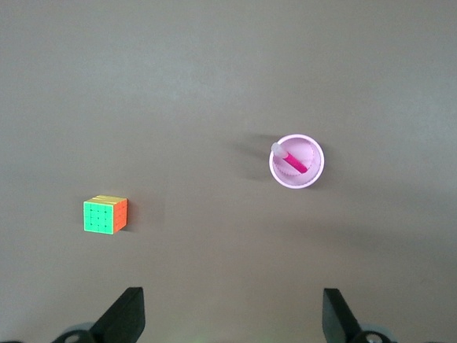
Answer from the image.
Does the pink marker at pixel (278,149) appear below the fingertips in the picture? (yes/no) no
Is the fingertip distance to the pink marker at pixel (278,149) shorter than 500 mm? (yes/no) yes
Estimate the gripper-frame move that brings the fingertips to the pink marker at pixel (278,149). 50 mm to the right / 101 mm up / 337 mm forward
